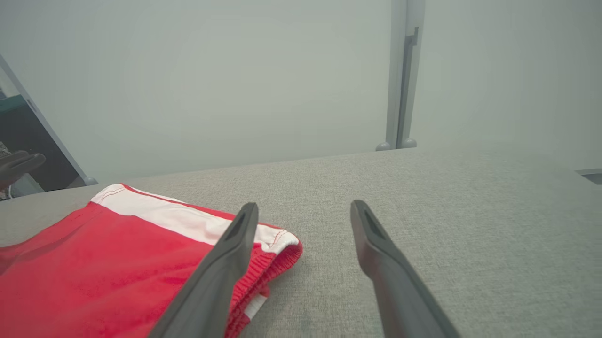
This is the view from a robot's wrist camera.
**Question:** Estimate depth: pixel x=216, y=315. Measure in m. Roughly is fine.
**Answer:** 0.06 meters.

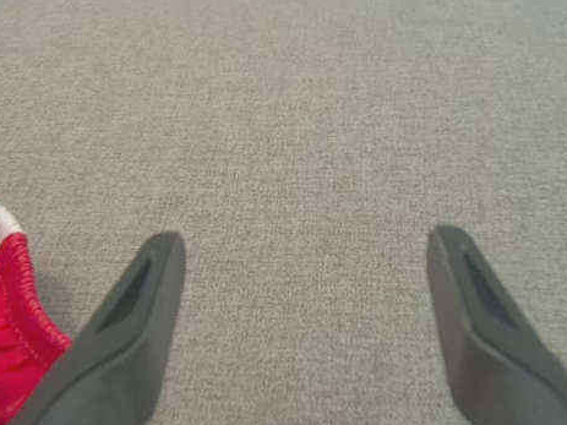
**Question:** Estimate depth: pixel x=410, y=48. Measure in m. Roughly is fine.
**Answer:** 0.26 meters.

